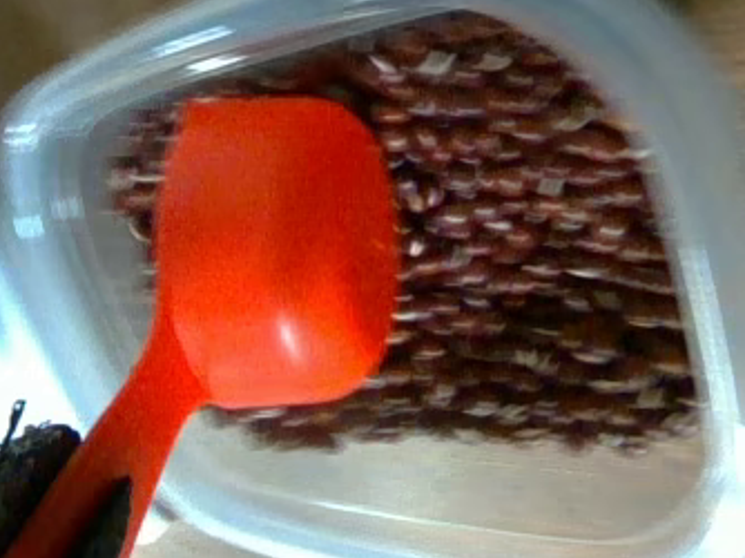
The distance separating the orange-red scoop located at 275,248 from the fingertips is 45 mm.
